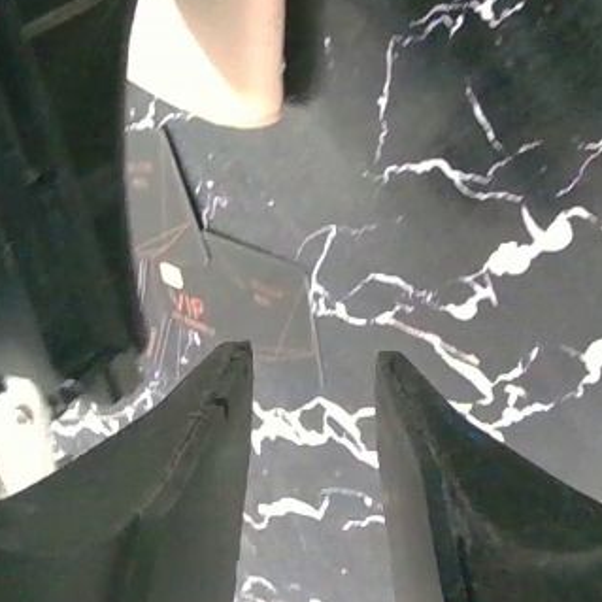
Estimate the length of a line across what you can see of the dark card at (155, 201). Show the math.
Real size ≈ 5.5 cm
Edges: (134, 131), (175, 264)
Size in pixels = √((175 − 134)² + (264 − 131)²) = 139 px
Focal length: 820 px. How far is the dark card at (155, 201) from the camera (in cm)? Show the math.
Depth = focal length × real size / size in pixels = 820 × 5.5 / 139 = 32.4 cm
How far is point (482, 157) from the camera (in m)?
0.198
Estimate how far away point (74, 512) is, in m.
0.074
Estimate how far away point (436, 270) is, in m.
0.228
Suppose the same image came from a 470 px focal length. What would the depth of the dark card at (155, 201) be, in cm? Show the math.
Depth = focal length × real size / size in pixels = 470 × 5.5 / 139 = 18.6 cm
